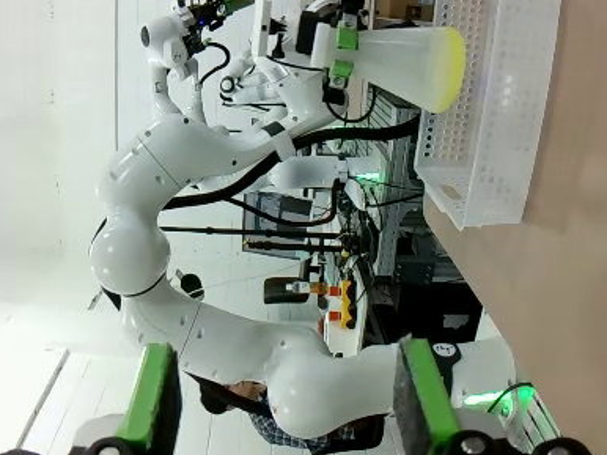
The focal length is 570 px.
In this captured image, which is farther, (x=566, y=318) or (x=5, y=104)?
(x=5, y=104)

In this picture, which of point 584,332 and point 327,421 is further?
point 327,421

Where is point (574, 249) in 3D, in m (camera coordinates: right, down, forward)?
(0.256, 0.022, 0.493)

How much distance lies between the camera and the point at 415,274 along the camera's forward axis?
2112 millimetres

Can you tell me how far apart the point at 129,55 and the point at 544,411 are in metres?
3.980

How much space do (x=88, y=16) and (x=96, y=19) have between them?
0.219ft

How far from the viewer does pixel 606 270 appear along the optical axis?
17.28 inches

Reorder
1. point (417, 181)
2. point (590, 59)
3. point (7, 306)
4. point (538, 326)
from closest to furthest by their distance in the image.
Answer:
point (590, 59) < point (538, 326) < point (417, 181) < point (7, 306)

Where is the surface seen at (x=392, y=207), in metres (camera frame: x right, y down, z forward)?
(0.303, -0.069, 1.914)

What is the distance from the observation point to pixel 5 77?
390.4cm

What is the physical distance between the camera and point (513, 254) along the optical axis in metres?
0.628

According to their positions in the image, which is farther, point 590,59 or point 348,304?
point 348,304

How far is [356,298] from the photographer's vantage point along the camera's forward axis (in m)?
2.121

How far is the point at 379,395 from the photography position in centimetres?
85.6

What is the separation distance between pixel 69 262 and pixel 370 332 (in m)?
3.433

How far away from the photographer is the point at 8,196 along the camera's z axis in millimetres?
4284

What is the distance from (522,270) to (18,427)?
126.81 inches

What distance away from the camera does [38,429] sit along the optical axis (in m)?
2.961

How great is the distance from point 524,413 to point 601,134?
511 mm

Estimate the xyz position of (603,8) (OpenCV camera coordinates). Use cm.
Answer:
(27.2, -19.3, 43.3)

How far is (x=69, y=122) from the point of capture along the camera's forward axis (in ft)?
13.688

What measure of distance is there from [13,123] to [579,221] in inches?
176.54

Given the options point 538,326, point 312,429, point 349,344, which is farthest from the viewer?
point 349,344
